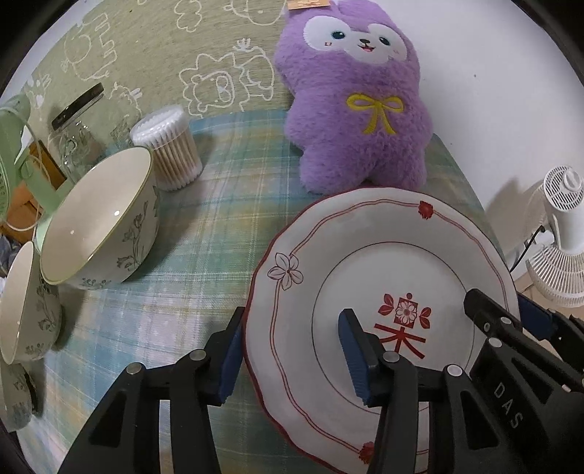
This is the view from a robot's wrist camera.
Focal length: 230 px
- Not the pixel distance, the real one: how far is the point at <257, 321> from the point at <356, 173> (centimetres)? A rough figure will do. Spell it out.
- thirteen centimetres
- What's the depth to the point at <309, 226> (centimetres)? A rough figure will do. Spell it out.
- thirteen centimetres
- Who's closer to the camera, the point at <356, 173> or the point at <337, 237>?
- the point at <337, 237>
